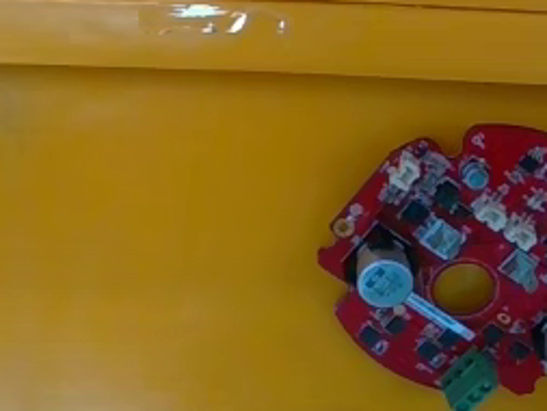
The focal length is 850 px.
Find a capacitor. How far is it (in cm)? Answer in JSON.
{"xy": [388, 275], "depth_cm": 24.1}
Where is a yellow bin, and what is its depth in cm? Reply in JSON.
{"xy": [57, 269], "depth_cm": 26.9}
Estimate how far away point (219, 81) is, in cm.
24.8
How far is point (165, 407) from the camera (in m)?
0.285
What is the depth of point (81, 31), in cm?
18.1
